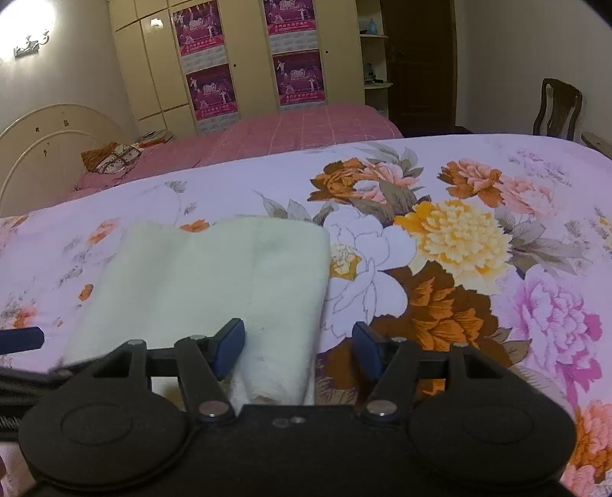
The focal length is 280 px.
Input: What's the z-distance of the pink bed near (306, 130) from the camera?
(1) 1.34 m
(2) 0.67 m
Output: 1
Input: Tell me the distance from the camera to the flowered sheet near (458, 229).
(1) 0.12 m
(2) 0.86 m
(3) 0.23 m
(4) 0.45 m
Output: 3
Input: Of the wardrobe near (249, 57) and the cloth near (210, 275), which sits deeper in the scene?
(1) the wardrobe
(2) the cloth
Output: 1
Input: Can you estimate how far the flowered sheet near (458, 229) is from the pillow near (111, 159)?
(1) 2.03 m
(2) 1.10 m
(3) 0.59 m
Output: 1
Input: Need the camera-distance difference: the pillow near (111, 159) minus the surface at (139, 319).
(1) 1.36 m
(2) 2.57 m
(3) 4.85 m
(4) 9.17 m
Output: 1
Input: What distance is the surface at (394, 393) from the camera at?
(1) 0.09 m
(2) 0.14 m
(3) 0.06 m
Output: 3
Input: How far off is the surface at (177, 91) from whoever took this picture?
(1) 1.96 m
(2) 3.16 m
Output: 1
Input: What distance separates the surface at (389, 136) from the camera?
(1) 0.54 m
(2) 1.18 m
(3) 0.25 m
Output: 2
